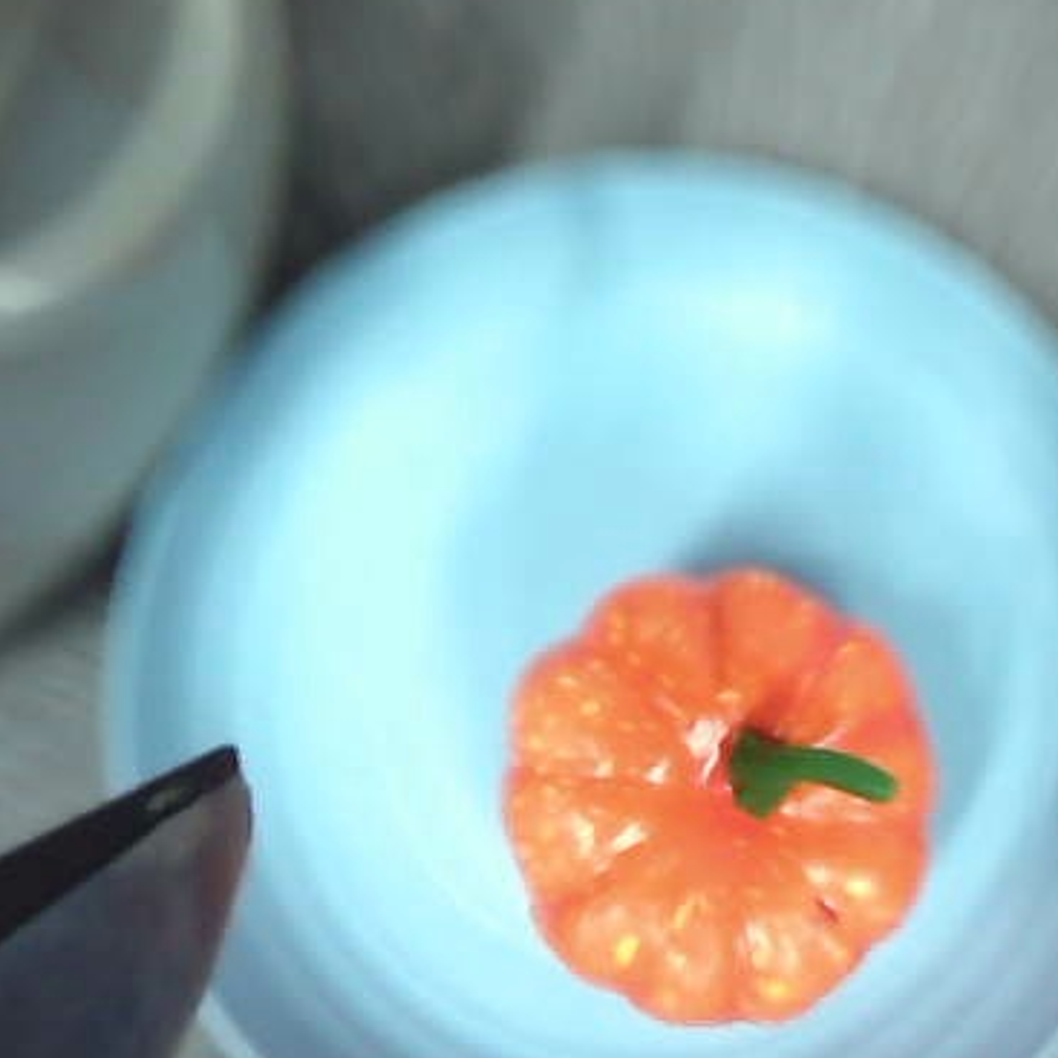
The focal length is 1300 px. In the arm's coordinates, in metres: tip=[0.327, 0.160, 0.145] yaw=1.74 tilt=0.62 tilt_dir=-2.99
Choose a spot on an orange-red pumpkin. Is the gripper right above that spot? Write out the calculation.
Orange-red pumpkin: pixel (716, 791)
Where the gripper would land: (699, 812)
Gap right in the picture ≈ 0.002 m
Gap up in the picture ≈ 0.003 m
Picture right, in the arm's axes = (cos(yaw), sin(yaw)) = (cos(1.74), sin(1.74)) = (-0.168, 0.986)
Picture up, in the arm's axes = (-sin(yaw), cos(yaw)) = (-0.986, -0.168)
Move = gap right · picture right + gap up · picture up = 0.002 · (-0.168, 0.986) + 0.003 · (-0.986, -0.168) = (-0.003, 0.001) m
Target = tip + move = (0.327, 0.160) + (-0.003, 0.001) = (0.324, 0.161) m
Distance to move = √((-0.003)² + 0.001²) = 0.003 m
Lined up (within 0.02 m)? 0.003 < 0.02, so yes
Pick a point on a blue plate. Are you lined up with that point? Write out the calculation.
Blue plate: pixel (402, 451)
Where the gripper would land: (699, 812)
Gap right in the picture ≈ -0.063 m
Gap up in the picture ≈ 0.076 m
Picture right, in the arm's axes = (cos(yaw), sin(yaw)) = (cos(1.74), sin(1.74)) = (-0.168, 0.986)
Picture up, in the arm's axes = (-sin(yaw), cos(yaw)) = (-0.986, -0.168)
Move = gap right · picture right + gap up · picture up = -0.063 · (-0.168, 0.986) + 0.076 · (-0.986, -0.168) = (-0.064, -0.075) m
Target = tip + move = (0.327, 0.160) + (-0.064, -0.075) = (0.263, 0.085) m
Distance to move = √((-0.064)² + (-0.075)²) = 0.099 m
Lined up (within 0.02 m)? 0.099 ≥ 0.02, so no
